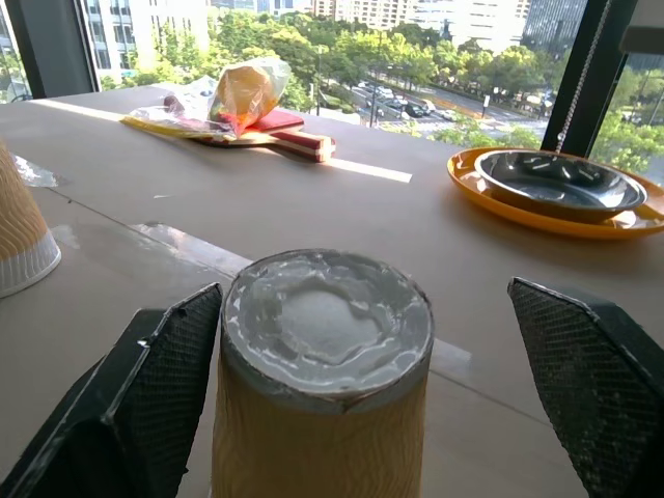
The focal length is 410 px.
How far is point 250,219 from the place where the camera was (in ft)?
1.055

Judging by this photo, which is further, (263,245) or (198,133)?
(198,133)

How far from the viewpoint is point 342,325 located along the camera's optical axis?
87 millimetres

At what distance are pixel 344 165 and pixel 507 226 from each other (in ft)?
0.605

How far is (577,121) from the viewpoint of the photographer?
603 millimetres

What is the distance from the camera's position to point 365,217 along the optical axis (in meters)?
0.337

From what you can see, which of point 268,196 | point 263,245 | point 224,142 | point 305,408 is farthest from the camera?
point 224,142

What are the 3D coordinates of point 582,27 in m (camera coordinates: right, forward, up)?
(0.352, 0.560, 0.316)

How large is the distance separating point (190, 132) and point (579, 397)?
1.651 ft

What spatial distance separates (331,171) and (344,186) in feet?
0.137

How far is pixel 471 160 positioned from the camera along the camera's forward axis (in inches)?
17.35

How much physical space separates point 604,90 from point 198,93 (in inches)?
22.99

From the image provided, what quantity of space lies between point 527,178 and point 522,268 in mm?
197

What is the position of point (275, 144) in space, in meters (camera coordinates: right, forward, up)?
(-0.063, 0.496, 0.133)

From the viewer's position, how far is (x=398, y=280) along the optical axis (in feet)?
0.318

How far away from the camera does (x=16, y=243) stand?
23.6cm

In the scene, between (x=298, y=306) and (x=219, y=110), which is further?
(x=219, y=110)

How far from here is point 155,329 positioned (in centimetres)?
7.2

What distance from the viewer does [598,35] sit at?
1.782 feet

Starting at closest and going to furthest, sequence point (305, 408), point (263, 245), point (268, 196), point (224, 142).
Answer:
point (305, 408) < point (263, 245) < point (268, 196) < point (224, 142)

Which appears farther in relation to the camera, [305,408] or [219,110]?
[219,110]

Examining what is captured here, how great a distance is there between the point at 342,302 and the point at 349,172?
1.154 feet

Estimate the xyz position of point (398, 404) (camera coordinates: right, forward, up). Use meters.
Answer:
(0.014, 0.078, -0.028)
